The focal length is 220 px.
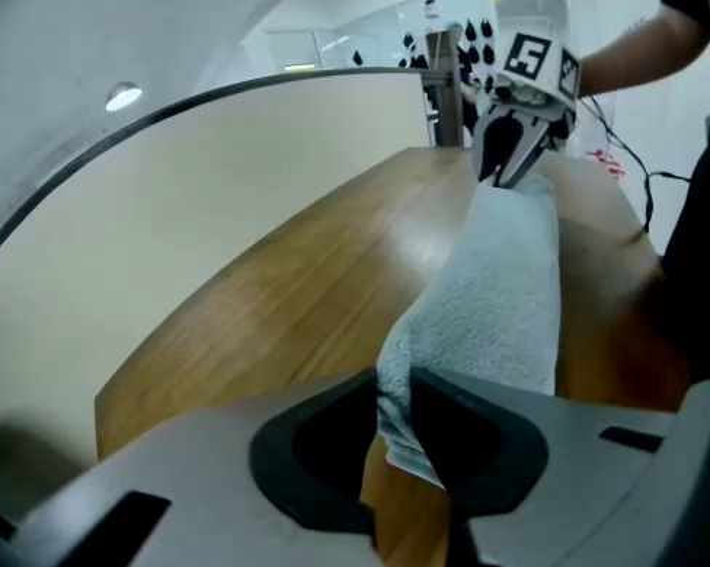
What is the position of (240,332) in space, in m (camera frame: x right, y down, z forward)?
(-0.131, 0.056, 0.241)

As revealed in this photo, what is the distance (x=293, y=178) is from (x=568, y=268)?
0.466 meters

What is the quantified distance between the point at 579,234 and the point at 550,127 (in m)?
0.141

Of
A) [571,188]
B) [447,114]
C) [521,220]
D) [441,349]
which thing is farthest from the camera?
[447,114]

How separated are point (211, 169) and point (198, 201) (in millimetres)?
54

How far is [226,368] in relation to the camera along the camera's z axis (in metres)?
0.210

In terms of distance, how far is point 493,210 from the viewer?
0.167 metres

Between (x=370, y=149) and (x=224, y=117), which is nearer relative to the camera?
(x=224, y=117)

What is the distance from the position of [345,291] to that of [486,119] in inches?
11.51

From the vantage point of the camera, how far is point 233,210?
0.344 meters

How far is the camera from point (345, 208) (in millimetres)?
396

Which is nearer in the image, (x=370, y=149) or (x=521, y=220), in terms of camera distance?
(x=521, y=220)

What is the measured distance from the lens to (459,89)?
0.905 metres

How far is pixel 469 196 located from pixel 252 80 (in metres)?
0.431

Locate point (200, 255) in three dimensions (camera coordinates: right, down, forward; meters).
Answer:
(-0.254, -0.042, 0.326)

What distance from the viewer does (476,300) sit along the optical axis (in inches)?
4.80

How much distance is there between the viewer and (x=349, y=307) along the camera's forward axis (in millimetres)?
224

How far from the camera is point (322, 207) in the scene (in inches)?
16.86

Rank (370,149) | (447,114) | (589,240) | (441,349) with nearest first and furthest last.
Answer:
1. (441,349)
2. (589,240)
3. (370,149)
4. (447,114)

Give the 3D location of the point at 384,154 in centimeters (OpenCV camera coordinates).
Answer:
(8.0, -38.2, 57.8)

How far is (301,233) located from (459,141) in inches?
52.10

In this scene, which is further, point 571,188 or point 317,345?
point 571,188

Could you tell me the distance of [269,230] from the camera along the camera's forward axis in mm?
408
